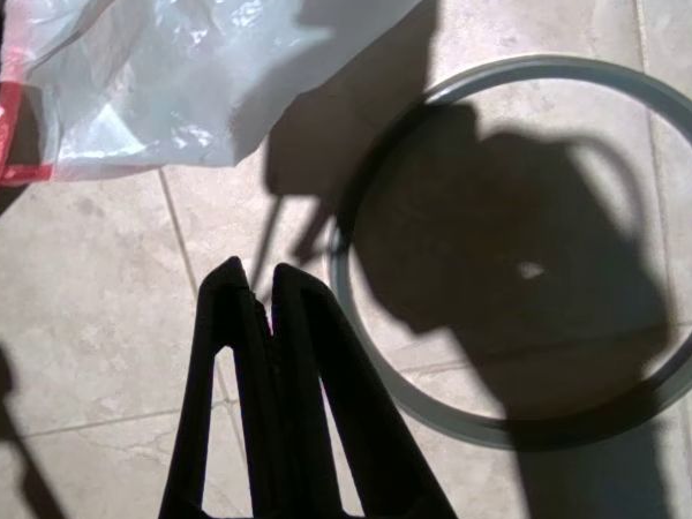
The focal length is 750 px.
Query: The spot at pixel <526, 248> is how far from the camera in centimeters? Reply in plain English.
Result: The distance from the camera to the spot at pixel <526, 248> is 51.0 centimeters.
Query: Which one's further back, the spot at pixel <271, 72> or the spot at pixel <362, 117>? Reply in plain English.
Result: Comparing the spot at pixel <271, 72> with the spot at pixel <362, 117>, the object at greater depth is the spot at pixel <362, 117>.
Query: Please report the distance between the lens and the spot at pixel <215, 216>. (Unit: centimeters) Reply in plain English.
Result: From the lens, the spot at pixel <215, 216> is about 50.8 centimeters away.
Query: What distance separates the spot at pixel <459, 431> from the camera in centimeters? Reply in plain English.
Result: The depth of the spot at pixel <459, 431> is 53.9 centimeters.
